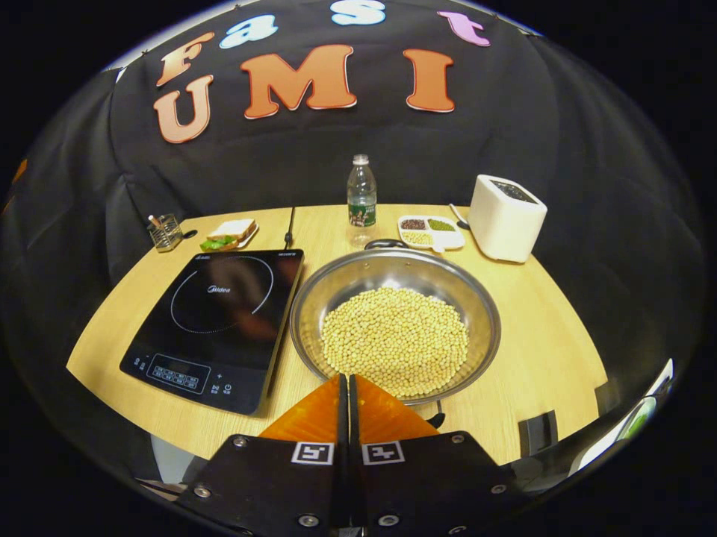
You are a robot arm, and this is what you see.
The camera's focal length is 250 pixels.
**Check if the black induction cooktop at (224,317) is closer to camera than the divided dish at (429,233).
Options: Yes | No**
Yes

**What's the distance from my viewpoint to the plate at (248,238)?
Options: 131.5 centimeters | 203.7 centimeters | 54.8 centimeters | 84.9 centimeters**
54.8 centimeters

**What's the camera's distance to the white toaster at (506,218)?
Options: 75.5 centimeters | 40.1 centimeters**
40.1 centimeters

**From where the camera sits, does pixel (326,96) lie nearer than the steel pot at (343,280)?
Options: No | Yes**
No

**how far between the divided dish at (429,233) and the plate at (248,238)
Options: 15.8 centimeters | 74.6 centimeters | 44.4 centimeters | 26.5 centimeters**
44.4 centimeters

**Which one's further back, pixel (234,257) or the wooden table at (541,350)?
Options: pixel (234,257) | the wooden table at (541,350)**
pixel (234,257)

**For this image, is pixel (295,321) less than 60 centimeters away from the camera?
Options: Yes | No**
Yes

